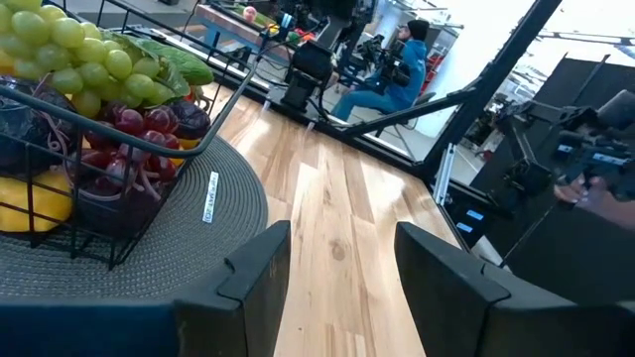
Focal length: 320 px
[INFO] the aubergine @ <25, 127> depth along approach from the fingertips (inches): 3
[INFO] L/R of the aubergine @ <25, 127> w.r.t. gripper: left
